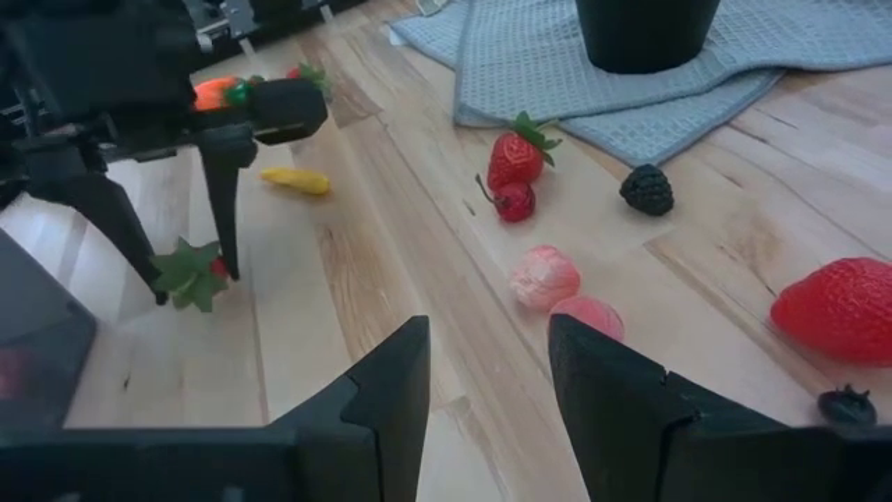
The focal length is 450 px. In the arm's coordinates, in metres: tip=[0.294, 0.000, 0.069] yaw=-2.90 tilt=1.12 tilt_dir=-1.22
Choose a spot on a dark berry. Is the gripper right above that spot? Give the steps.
Dark berry: at (646, 188)
Going straight down, the gripper lands at: (524, 457)
Gap right in the picture: about 0.076 m
Gap up in the picture: about 0.119 m
Picture right, in the arm's axes = (cos(yaw), sin(yaw)) = (cos(-2.90), sin(-2.90)) = (-0.971, -0.239)
Picture up, in the arm's axes = (-sin(yaw), cos(yaw)) = (0.239, -0.971)
Move = gap right * picture right + gap up * picture up = 0.076 * (-0.971, -0.239) + 0.119 * (0.239, -0.971) = (-0.045, -0.134) m
Target = tip + move = (0.294, 0.000) + (-0.045, -0.134) = (0.249, -0.134) m
Length of the move = sqrt((-0.045)^2 + (-0.134)^2) = 0.141 m
Lined up (within 0.02 m)? 0.141 >= 0.02, so no
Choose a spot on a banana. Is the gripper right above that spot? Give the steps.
Banana: at (297, 180)
Going straight down, the gripper lands at: (524, 457)
Gap right in the picture: about -0.138 m
Gap up in the picture: about 0.196 m
Picture right, in the arm's axes = (cos(yaw), sin(yaw)) = (cos(-2.90), sin(-2.90)) = (-0.971, -0.239)
Picture up, in the arm's axes = (-sin(yaw), cos(yaw)) = (0.239, -0.971)
Move = gap right * picture right + gap up * picture up = -0.138 * (-0.971, -0.239) + 0.196 * (0.239, -0.971) = (0.181, -0.157) m
Target = tip + move = (0.294, 0.000) + (0.181, -0.157) = (0.475, -0.157) m
Length of the move = sqrt(0.181^2 + (-0.157)^2) = 0.240 m
Lined up (within 0.02 m)? 0.240 >= 0.02, so no
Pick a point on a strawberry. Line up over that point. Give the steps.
Strawberry: at (516, 154)
Going straight down, the gripper lands at: (524, 457)
Gap right in the picture: about 0.015 m
Gap up in the picture: about 0.157 m
Picture right, in the arm's axes = (cos(yaw), sin(yaw)) = (cos(-2.90), sin(-2.90)) = (-0.971, -0.239)
Picture up, in the arm's axes = (-sin(yaw), cos(yaw)) = (0.239, -0.971)
Move = gap right * picture right + gap up * picture up = 0.015 * (-0.971, -0.239) + 0.157 * (0.239, -0.971) = (0.023, -0.156) m
Target = tip + move = (0.294, 0.000) + (0.023, -0.156) = (0.317, -0.156) m
Length of the move = sqrt(0.023^2 + (-0.156)^2) = 0.158 m
Lined up before moving (within 0.02 m)? 0.158 >= 0.02, so no
